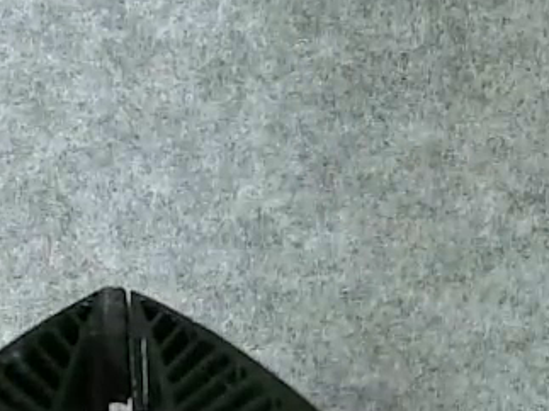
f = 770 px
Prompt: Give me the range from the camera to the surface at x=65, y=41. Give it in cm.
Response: 26.1

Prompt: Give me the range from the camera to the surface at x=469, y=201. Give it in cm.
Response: 29.7

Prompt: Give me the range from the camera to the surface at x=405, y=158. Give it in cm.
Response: 29.0

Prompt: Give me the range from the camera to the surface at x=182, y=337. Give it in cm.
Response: 11.8

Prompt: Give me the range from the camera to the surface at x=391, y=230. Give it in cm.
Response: 29.2

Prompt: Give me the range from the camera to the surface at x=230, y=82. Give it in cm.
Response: 27.4

